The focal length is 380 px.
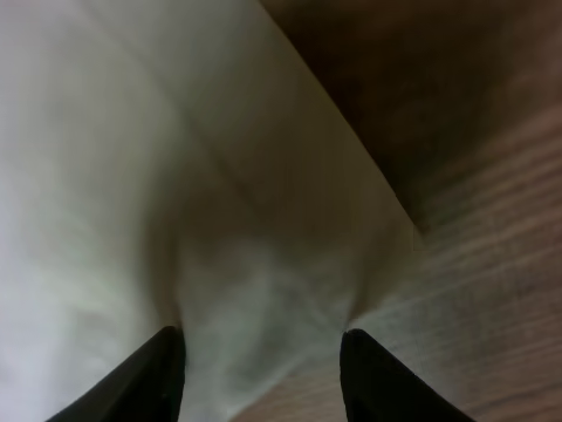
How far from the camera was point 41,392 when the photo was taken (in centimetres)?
13.1

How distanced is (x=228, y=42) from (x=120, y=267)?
6.8 cm

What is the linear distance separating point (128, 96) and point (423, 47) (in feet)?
0.217

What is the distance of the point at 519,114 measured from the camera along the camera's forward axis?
3.46 inches

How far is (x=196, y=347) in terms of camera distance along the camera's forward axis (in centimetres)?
11.7

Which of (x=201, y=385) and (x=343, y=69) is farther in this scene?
(x=201, y=385)

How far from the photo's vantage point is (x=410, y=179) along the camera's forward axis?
0.096 meters

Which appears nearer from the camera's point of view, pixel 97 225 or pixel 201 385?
pixel 97 225

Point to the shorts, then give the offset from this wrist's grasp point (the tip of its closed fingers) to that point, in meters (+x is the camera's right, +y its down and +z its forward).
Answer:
(254,281), offset (-0.002, -0.015, 0.011)

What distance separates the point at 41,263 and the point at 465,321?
12.6cm

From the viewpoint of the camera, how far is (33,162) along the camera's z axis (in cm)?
9.3

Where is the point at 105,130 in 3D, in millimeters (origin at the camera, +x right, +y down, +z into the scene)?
(-42, -19, 89)

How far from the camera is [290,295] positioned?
0.107 m

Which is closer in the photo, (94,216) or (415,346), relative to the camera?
(94,216)

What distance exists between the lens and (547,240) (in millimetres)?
101

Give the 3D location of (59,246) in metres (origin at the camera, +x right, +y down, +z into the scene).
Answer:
(-0.063, 0.010, 0.104)

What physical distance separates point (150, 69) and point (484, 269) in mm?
99

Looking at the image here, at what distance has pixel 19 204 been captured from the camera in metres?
0.099
